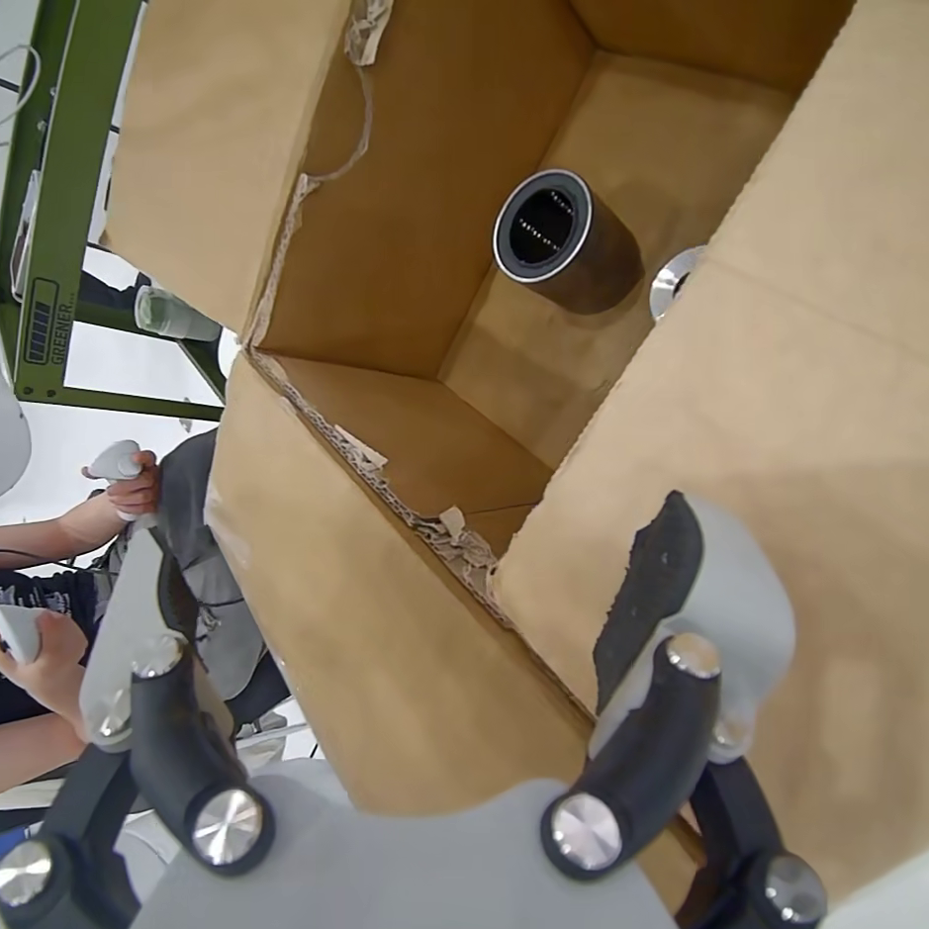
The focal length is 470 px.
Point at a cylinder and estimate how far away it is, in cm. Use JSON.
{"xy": [554, 212], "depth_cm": 22.4}
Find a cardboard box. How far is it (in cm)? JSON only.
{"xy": [858, 368], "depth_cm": 8.2}
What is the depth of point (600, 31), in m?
0.231
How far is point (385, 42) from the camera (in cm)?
18.9
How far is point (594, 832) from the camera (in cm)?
5.2
